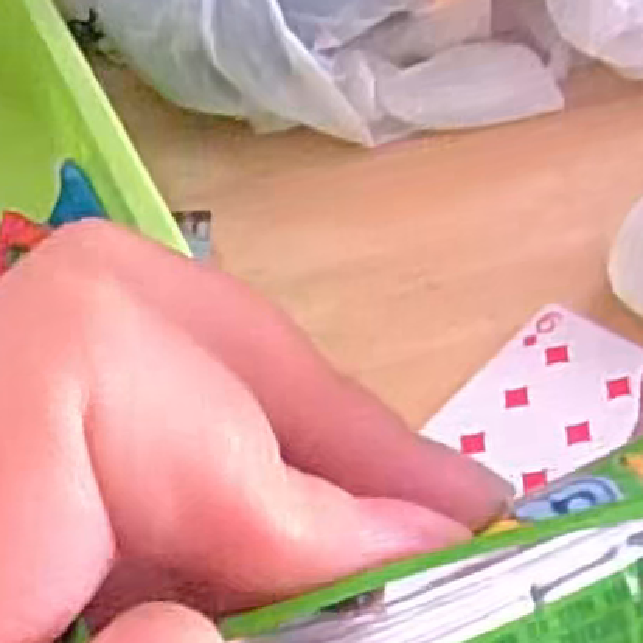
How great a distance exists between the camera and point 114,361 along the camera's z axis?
0.102 metres

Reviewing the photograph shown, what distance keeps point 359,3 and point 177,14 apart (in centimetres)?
7.2

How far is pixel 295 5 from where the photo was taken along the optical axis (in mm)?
462

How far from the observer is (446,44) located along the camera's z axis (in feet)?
1.639

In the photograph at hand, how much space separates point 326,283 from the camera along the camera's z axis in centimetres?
46.7

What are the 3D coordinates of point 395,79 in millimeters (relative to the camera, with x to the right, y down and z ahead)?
(30, -101, 496)

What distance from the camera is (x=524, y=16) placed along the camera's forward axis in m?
0.526

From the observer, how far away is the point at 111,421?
101mm

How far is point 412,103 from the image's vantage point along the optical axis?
503 mm

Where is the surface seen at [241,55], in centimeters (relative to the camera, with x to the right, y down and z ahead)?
(-3.2, -10.6, 46.6)

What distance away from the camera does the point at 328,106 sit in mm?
485

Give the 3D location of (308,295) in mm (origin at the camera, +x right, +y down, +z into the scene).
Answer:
(-6, -10, 459)

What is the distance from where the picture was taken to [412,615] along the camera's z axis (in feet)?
0.383
